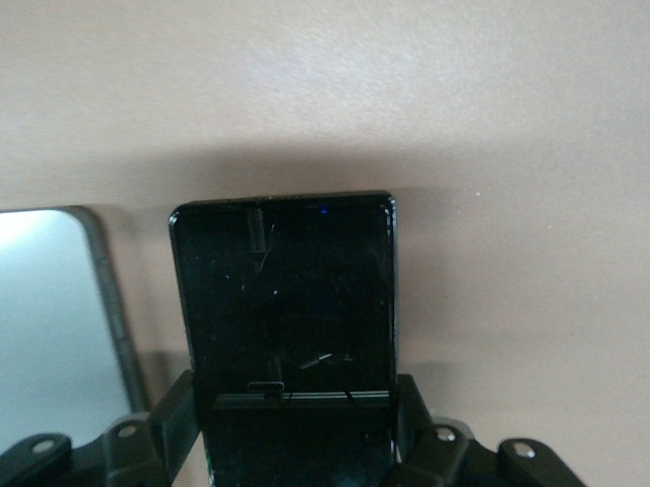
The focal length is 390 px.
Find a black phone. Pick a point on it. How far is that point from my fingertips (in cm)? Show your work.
Where the fingertips would meet: at (301, 388), depth ≈ 16.4 cm
Black phone: at (287, 278), depth ≈ 12.3 cm
Forward = object depth − fingertip depth = 12.3 − 16.4 = -4.1 cm
Right of the fingertips ≈ -0.2 cm
Down from the fingertips ≈ -4.9 cm
Distance = √(forward² + right² + down²) = √((-4.1)² + (-0.2)² + (-4.9)²) = 6.4 cm
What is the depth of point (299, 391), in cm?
13.1
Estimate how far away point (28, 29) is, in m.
0.130
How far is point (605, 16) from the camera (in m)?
0.122
